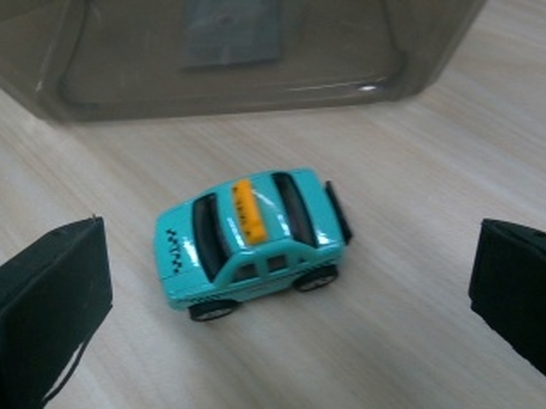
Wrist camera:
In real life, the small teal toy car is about 65 millimetres long.
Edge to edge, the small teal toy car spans 39 millimetres.
